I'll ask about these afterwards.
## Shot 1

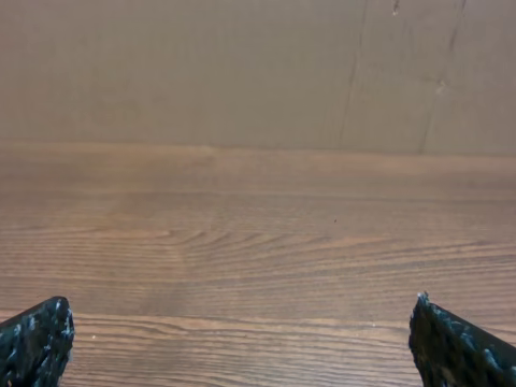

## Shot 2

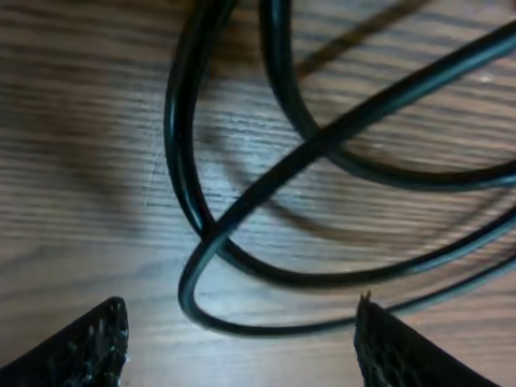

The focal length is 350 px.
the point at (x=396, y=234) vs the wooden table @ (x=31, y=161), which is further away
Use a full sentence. Of the point at (x=396, y=234) and the wooden table @ (x=31, y=161), the more remote from the camera is the point at (x=396, y=234).
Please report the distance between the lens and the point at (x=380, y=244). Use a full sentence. The estimated depth of the point at (x=380, y=244) from the camera is 11.8 cm.
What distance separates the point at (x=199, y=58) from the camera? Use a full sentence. In camera coordinates, the point at (x=199, y=58) has a depth of 7.4 cm.
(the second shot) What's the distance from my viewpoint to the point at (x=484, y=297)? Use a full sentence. Measured from the camera, the point at (x=484, y=297) is 14.5 cm away.
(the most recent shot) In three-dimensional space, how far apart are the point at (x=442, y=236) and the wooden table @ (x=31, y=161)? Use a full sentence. The direct distance between the point at (x=442, y=236) and the wooden table @ (x=31, y=161) works out to 12.6 cm.
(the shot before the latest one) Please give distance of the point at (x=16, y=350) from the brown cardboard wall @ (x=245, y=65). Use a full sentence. The point at (x=16, y=350) and the brown cardboard wall @ (x=245, y=65) are 54.6 cm apart.
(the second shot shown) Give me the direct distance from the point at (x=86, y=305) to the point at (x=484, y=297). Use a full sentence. The straight-line distance between the point at (x=86, y=305) and the point at (x=484, y=297) is 15.7 cm.
